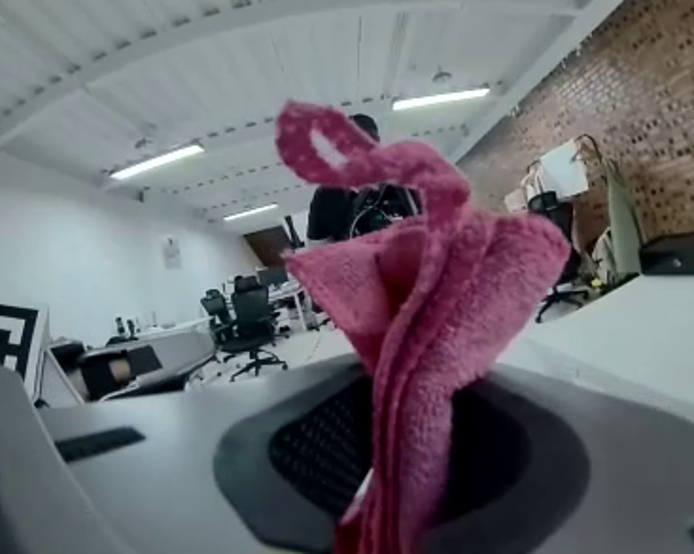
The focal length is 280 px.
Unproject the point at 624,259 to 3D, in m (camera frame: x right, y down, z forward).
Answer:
(2.104, -0.021, 1.579)

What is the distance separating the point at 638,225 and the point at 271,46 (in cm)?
343.8

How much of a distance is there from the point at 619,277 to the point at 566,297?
644 millimetres

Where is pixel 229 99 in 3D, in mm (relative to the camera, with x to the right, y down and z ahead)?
(-1313, -1787, 2597)

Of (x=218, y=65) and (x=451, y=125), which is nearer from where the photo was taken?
(x=218, y=65)

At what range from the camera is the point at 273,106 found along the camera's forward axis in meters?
2.932

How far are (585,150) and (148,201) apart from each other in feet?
19.696

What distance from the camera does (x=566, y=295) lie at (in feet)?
7.615

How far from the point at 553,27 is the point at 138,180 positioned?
5.929 metres

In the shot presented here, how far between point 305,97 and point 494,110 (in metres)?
2.761

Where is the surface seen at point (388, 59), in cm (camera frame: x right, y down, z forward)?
(35.4, -220.9, 236.2)

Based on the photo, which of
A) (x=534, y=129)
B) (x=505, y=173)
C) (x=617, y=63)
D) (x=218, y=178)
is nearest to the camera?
(x=617, y=63)

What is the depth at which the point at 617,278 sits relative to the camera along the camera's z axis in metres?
1.744

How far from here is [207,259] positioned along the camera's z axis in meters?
5.774

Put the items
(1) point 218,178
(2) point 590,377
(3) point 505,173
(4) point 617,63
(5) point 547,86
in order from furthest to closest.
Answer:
(1) point 218,178 → (3) point 505,173 → (5) point 547,86 → (4) point 617,63 → (2) point 590,377

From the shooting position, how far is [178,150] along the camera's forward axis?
2.633 metres

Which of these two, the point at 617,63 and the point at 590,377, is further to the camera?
the point at 617,63

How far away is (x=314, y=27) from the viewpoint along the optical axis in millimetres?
1798

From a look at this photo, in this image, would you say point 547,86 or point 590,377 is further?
point 547,86

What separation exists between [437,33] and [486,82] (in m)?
1.461

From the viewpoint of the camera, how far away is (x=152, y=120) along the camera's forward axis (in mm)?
2563

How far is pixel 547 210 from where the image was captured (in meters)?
2.007

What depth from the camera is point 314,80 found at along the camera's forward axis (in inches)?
100.90
